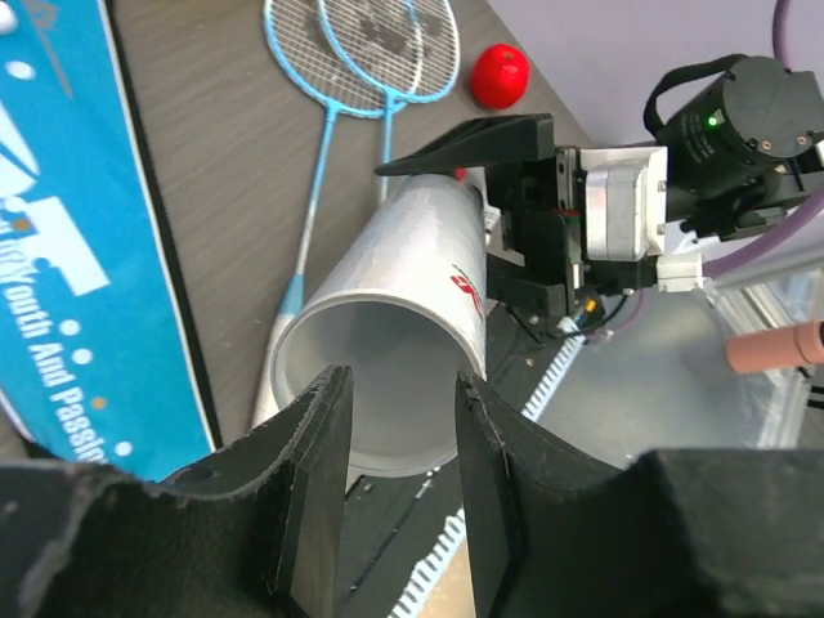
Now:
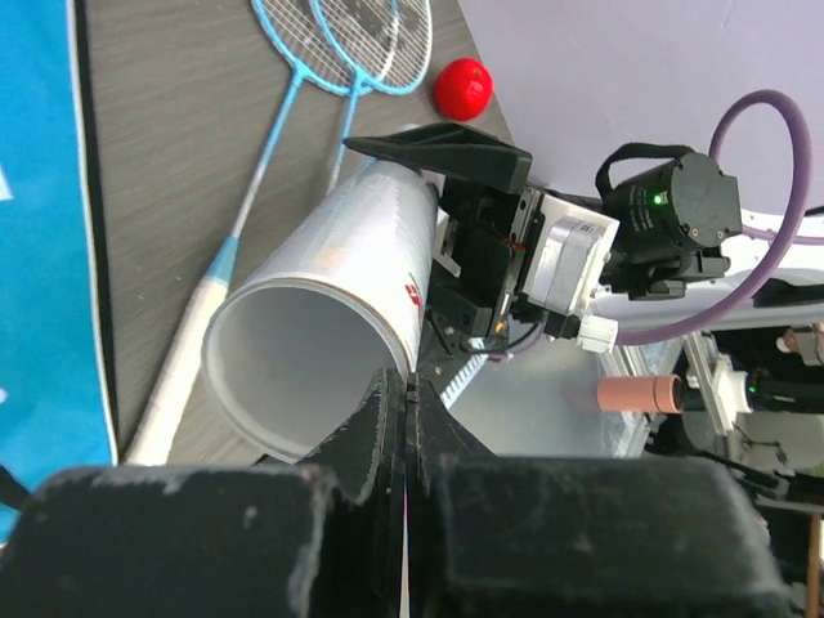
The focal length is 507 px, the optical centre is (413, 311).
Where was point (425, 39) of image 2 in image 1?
[451, 39]
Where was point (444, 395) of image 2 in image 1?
[543, 386]
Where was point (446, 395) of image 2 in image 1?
[544, 386]
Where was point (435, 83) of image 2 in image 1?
[471, 78]
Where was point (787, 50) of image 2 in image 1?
out of view
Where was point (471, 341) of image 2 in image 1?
[562, 326]
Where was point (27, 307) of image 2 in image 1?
[135, 370]
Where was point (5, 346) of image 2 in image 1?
[124, 406]
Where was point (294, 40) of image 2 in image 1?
[322, 81]
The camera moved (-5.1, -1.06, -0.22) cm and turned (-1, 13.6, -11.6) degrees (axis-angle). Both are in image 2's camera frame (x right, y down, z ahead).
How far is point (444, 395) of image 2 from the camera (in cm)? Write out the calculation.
Same point in image 1: (543, 386)
Lens distortion: small
With the camera's turn undone = (543, 386) rotated by (1, -13.6, 11.6) degrees = (404, 387)
Shift in x = 404 − 444 = -40 px
Pixels from centre = 404 − 413 = -9 px
Depth = (focal length × move right − pixels from centre × move ahead) ÷ shift = (507 × (-5.1) − (-9) × (-0.22)) ÷ (-40) = (-2585.7 − 1.98) ÷ (-40) = -2587.68 ÷ (-40) = 64.7 cm
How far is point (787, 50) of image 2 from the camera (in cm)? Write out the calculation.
Same point in image 1: out of view, so can't triangulate
Depth ≈ 60.9 cm
